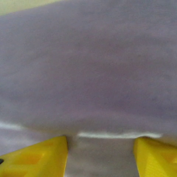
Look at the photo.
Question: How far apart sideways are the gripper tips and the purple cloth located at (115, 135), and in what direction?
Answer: right by 9 mm

